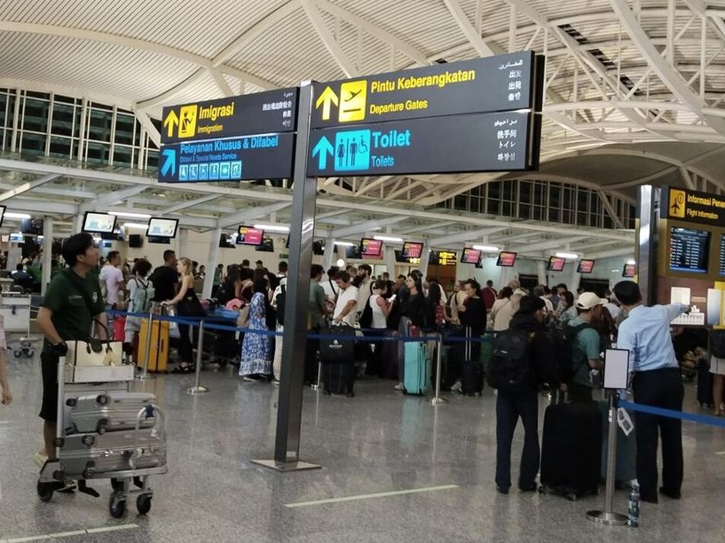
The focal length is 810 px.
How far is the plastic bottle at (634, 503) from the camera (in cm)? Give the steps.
Edge pixels: (633, 479), (633, 527)
True size ≈ 31.7 cm
Apparent size = 527 − 479 = 48 px
Distance = focal length × true size / apparent size = 810 × 31.7 / 48 = 534.9 cm
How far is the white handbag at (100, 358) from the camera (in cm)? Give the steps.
Edge pixels: (66, 353), (122, 353)
True size ≈ 35.3 cm
Apparent size = 122 − 66 = 56 px
Distance = focal length × true size / apparent size = 810 × 35.3 / 56 = 510.6 cm
